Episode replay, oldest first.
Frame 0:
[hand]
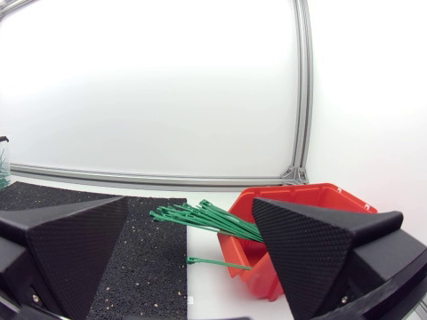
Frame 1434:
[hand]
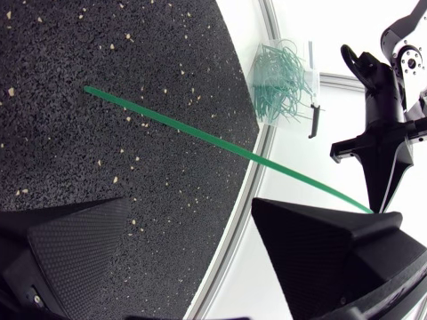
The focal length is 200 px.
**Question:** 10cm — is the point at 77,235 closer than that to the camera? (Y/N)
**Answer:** Y

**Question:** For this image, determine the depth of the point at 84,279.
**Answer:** about 5.4cm

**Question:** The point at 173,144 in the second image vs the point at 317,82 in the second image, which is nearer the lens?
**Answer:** the point at 173,144 in the second image

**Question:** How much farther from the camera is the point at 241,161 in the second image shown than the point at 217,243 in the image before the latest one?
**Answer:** 11.3cm

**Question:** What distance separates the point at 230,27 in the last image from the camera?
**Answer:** about 34.9cm

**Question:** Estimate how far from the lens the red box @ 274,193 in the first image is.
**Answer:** about 33.4cm

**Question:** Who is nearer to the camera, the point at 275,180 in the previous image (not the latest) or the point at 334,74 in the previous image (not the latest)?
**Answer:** the point at 334,74 in the previous image (not the latest)

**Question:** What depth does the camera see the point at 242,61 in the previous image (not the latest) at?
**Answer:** about 57.8cm

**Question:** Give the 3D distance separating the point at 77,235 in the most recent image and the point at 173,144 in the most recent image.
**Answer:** about 19.7cm

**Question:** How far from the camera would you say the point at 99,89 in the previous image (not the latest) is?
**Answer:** about 54.0cm

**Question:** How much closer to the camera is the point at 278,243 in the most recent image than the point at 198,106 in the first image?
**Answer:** 52.1cm

